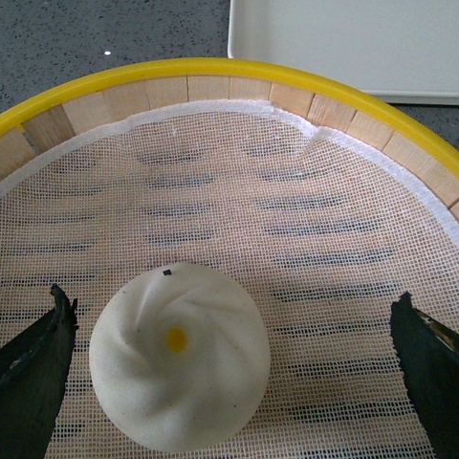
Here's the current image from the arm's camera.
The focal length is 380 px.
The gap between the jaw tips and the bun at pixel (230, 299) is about 0.6 in.
